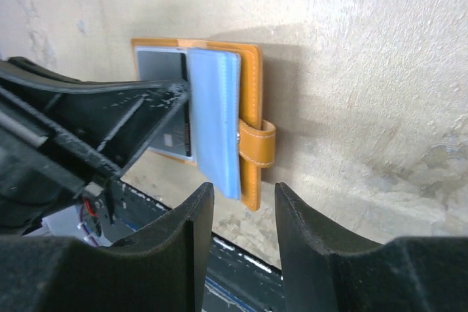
### Let me know the depth of the strap seen at (x=257, y=138). Answer in mm. Leave out the unit.
162

### how much to nudge the hand left or right for the strap seen at (x=257, y=138)
Answer in mm. Leave out the unit. Count right as positive.
8

